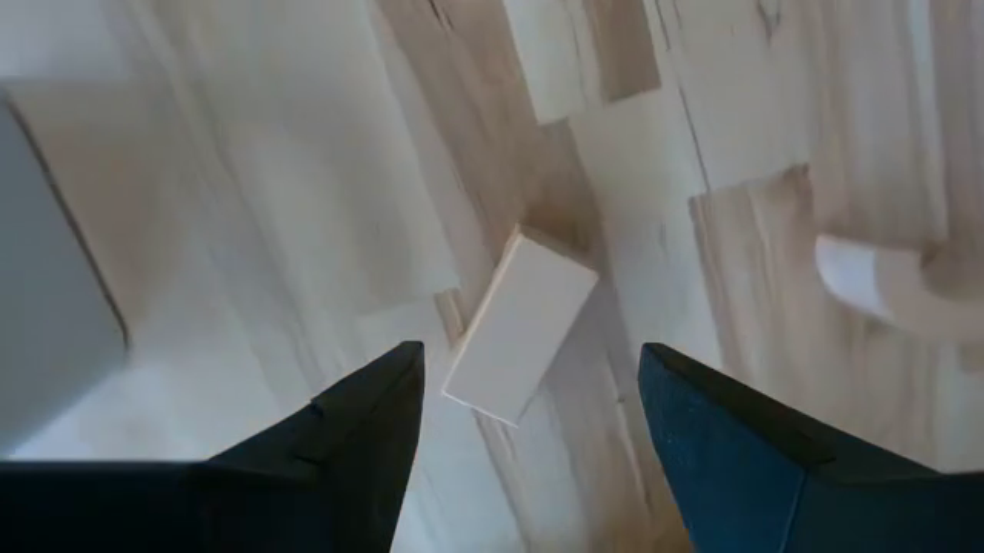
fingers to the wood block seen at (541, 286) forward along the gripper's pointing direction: 5.3 centimetres
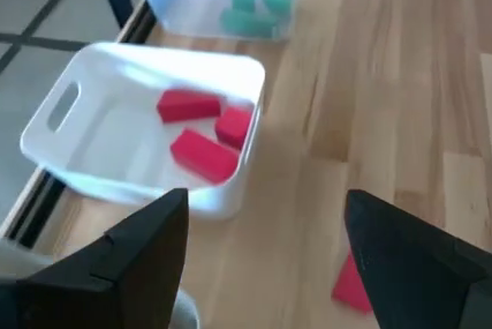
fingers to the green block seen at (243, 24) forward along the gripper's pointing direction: 39.2 centimetres
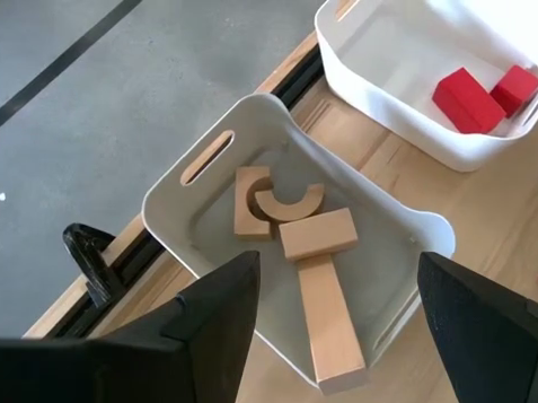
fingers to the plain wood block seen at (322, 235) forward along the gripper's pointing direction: 18.1 centimetres
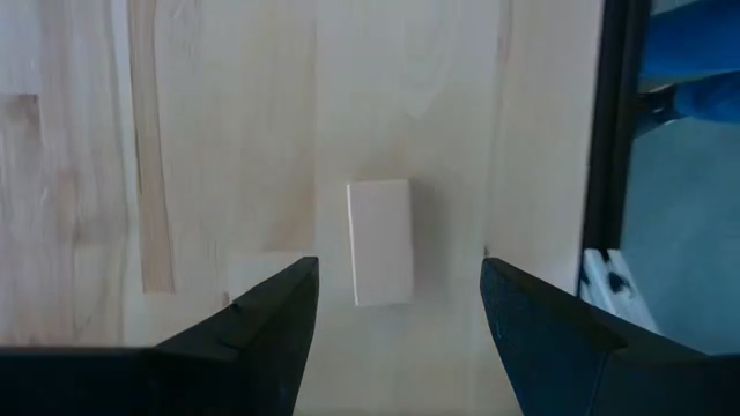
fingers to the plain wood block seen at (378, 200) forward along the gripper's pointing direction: 7.9 centimetres
